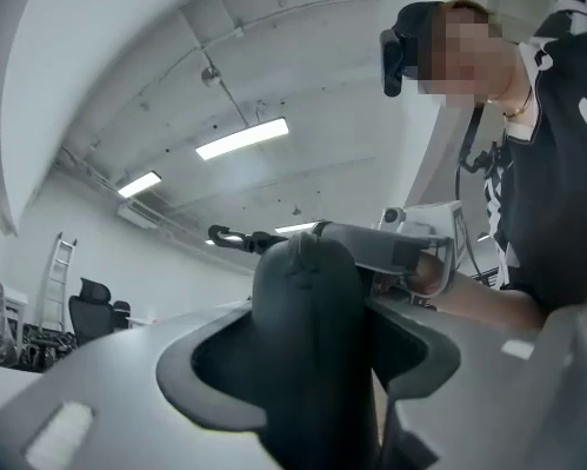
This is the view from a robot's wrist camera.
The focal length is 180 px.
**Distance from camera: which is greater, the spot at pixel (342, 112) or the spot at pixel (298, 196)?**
spot at pixel (298, 196)

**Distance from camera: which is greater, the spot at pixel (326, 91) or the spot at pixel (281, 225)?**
spot at pixel (281, 225)

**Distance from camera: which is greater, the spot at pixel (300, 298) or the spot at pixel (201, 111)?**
spot at pixel (201, 111)

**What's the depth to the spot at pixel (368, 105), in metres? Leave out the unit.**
1.71

